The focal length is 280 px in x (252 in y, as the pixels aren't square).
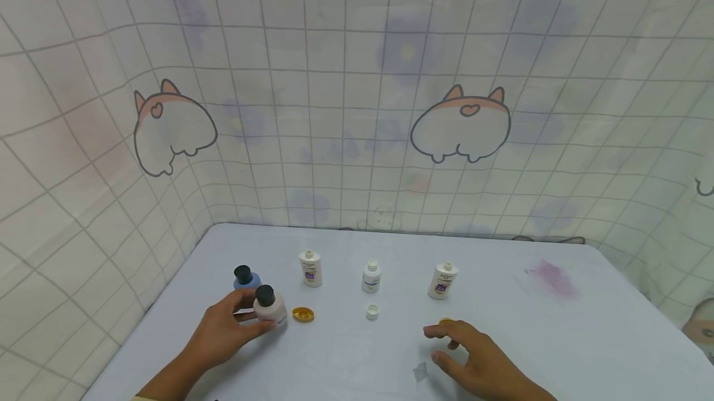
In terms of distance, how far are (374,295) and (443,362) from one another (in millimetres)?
208

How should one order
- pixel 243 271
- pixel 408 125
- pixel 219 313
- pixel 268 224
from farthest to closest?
1. pixel 268 224
2. pixel 408 125
3. pixel 243 271
4. pixel 219 313

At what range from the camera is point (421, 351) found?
0.49m

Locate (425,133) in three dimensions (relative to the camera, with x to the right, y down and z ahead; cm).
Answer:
(14.2, -15.6, 58.1)

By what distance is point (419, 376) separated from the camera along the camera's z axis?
461 mm

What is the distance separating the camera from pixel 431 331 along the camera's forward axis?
1.442 feet

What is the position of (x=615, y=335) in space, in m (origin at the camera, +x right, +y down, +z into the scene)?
(0.495, 0.289, 0.535)

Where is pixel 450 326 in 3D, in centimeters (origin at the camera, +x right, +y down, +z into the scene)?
(14.2, 21.4, 42.7)

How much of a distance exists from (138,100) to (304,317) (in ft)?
1.66

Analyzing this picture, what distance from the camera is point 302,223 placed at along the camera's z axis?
0.75 metres

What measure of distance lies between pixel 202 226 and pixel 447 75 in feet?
2.23

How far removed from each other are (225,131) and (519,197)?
0.70 m

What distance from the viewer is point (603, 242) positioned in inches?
28.62

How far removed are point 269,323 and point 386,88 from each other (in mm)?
510

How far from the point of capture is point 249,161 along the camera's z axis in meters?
0.63

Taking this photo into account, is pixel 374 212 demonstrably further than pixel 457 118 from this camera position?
Yes

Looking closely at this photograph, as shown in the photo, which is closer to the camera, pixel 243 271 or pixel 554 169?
pixel 243 271

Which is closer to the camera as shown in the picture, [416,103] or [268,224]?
[416,103]

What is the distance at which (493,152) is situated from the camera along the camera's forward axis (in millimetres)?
605

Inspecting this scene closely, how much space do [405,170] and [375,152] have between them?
8.5 centimetres

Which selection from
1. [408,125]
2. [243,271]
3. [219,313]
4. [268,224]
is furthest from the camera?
[268,224]

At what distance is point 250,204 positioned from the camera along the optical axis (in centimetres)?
71.4

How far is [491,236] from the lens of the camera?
757mm
